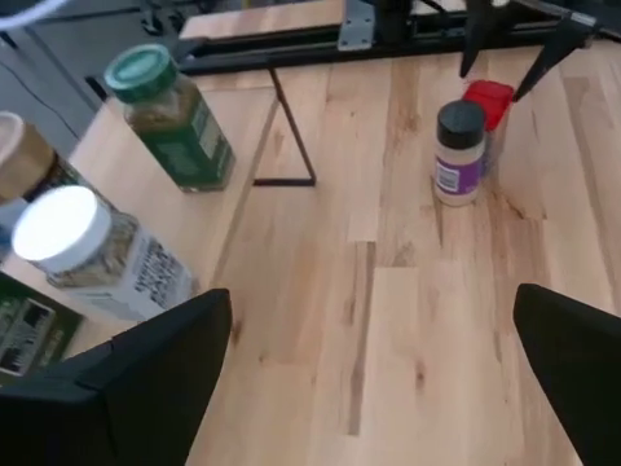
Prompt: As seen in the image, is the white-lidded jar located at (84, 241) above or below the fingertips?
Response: In the image, the white-lidded jar located at (84, 241) is above the fingertips.

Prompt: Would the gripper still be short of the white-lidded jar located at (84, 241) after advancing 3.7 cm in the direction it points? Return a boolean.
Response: True

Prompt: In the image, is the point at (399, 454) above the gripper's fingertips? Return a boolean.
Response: False.

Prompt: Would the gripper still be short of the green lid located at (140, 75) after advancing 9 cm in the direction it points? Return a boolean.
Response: True

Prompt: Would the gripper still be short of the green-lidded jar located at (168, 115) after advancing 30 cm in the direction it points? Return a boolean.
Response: False

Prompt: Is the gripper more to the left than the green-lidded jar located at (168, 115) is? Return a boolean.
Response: False

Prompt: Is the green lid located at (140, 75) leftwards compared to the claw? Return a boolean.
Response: True

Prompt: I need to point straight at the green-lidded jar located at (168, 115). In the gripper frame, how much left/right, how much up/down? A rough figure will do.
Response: Move the gripper 12 cm to the left and 4 cm up.

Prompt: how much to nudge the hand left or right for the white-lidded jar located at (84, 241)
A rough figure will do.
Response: Should be 13 cm to the left.

